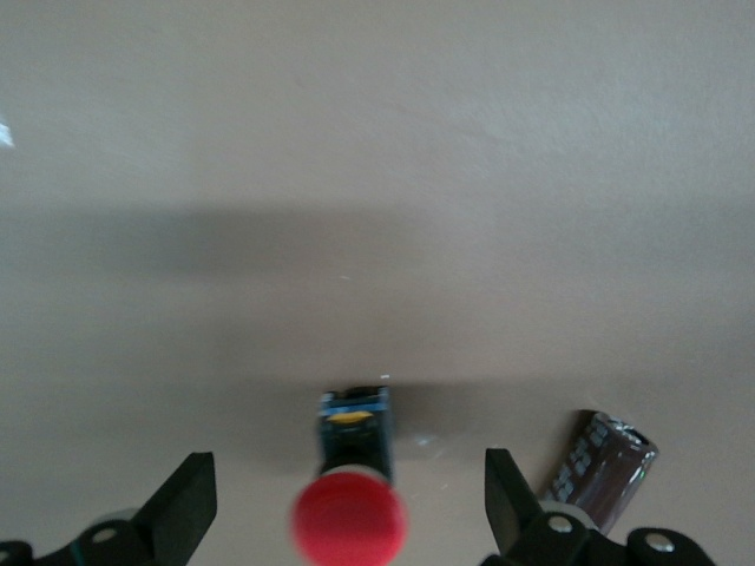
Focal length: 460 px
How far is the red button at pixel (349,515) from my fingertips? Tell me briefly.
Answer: Something like 2.1 centimeters.
